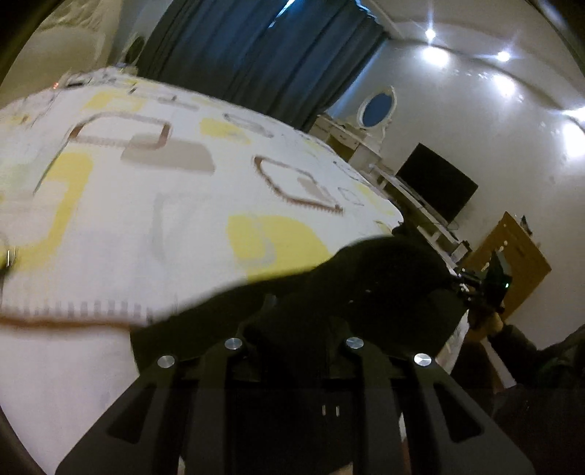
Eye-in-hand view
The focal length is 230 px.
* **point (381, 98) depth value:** 2.624 m
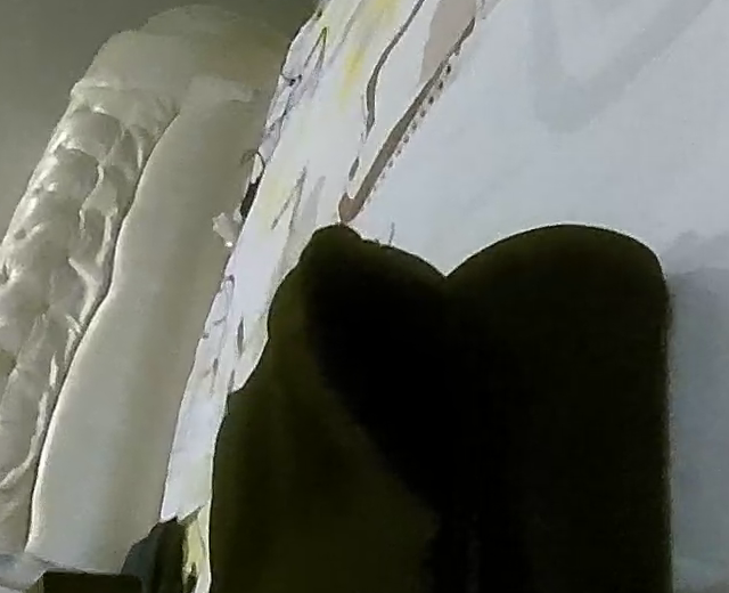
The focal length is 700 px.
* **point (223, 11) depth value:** 2.113 m
